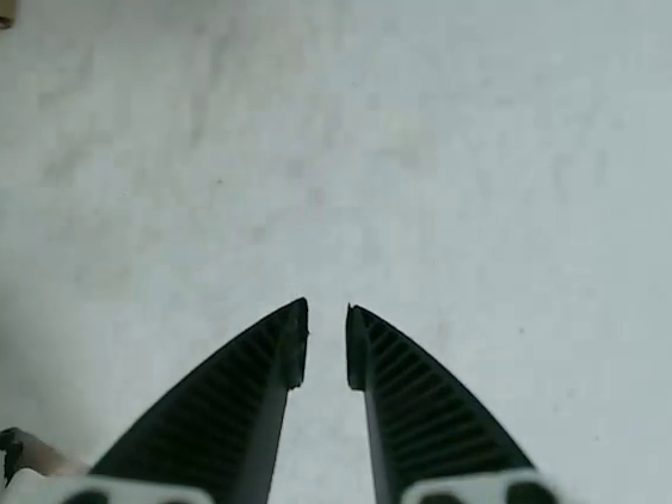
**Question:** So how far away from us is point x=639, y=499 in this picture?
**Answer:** 29.2 centimeters.

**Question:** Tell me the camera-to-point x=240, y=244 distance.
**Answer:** 22.2 centimeters.

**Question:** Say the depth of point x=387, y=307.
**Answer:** 24.0 centimeters.

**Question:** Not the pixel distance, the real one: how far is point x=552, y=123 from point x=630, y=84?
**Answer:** 3.9 centimeters.

